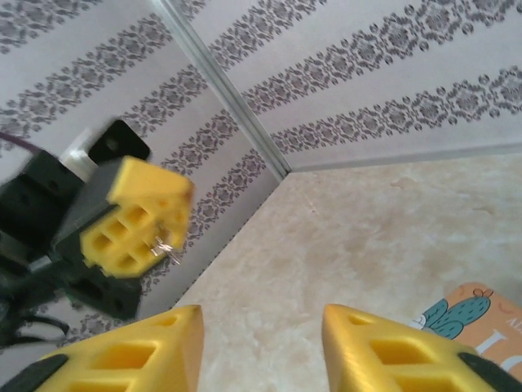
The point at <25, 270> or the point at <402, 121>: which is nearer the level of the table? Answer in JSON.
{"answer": "point at <402, 121>"}
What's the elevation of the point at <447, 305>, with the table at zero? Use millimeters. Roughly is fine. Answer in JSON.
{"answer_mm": 73}
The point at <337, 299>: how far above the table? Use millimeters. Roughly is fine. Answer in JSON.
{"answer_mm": 0}
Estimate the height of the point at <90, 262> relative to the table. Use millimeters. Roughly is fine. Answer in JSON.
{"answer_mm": 294}
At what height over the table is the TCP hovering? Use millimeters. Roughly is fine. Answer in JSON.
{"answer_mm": 269}
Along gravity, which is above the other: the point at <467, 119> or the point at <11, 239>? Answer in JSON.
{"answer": "point at <11, 239>"}
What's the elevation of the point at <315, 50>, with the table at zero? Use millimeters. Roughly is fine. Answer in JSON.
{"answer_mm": 245}
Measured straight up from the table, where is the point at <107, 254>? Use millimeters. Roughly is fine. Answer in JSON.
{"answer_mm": 292}
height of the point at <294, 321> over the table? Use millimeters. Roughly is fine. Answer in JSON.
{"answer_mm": 0}
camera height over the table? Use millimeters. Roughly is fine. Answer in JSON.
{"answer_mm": 331}
